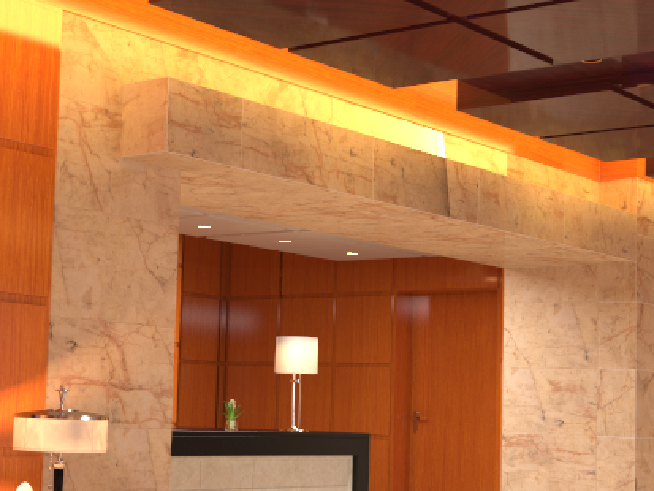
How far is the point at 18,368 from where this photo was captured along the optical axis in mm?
7201

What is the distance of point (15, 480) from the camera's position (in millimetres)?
7144

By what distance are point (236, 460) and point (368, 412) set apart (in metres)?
4.79

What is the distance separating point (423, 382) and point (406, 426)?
0.53m

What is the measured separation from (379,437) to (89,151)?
853cm

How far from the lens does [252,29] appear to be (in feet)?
23.9

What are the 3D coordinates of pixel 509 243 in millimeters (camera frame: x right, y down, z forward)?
(1462, -16, 11541)

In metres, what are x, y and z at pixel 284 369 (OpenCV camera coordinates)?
(-0.37, 1.08, 12.20)

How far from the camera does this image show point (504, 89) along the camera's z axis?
8950mm

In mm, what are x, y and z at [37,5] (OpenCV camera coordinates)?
(-1557, -1291, 7473)

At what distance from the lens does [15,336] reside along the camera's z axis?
7.19 m

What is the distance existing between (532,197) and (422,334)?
4915 mm

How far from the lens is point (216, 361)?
17028 millimetres

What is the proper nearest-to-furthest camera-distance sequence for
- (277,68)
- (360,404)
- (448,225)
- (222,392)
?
(277,68)
(448,225)
(360,404)
(222,392)

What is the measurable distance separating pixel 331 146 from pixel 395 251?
513 cm

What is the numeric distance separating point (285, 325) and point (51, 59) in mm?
9314

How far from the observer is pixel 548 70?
8465 millimetres

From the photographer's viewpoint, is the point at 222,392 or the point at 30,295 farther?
the point at 222,392

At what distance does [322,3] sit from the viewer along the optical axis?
681 centimetres

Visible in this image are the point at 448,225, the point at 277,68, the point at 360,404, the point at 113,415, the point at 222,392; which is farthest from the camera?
the point at 222,392

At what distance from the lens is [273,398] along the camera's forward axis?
1656 cm

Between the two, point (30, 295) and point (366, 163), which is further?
point (366, 163)

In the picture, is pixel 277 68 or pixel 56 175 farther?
pixel 277 68
